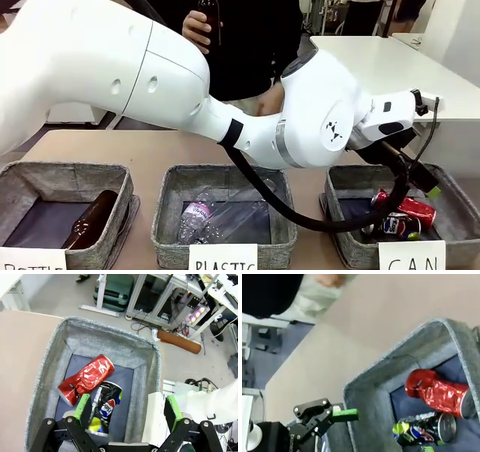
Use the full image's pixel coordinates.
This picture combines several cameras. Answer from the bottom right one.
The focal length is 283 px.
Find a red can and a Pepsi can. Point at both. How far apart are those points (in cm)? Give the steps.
Red can: pixel (437, 392), depth ≈ 41.7 cm
Pepsi can: pixel (425, 429), depth ≈ 43.5 cm
Gap across the image ≈ 6.1 cm
Depth gap = 43.5 − 41.7 = 1.8 cm
Total distance = √(gap across the image² + depth gap²) = √(6.1² + 1.8²) = 6.4 cm
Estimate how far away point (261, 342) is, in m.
4.079
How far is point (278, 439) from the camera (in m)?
0.385
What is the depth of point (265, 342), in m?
4.048
